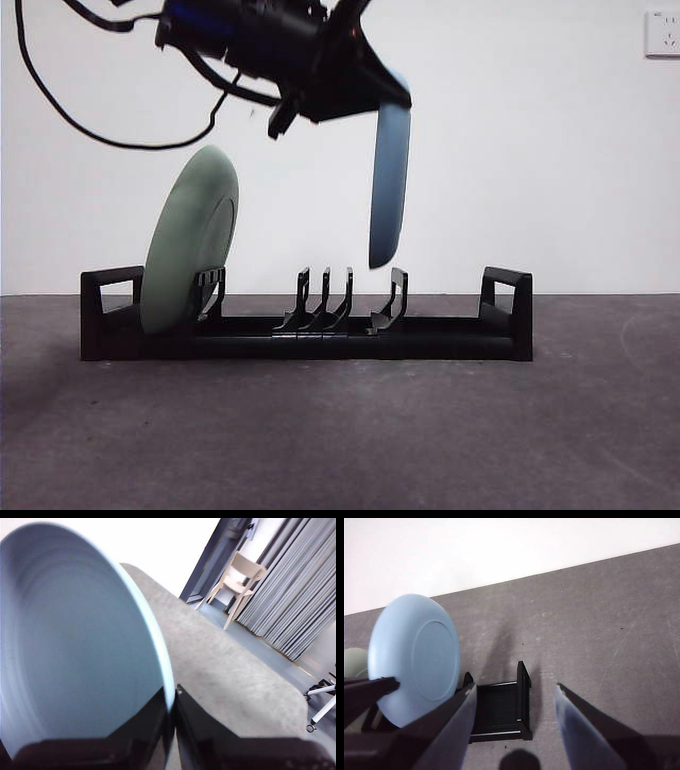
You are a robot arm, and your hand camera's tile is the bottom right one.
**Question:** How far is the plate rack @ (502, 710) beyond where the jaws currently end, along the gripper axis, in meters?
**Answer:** Approximately 0.269m.

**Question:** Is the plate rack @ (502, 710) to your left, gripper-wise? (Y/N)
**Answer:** Y.

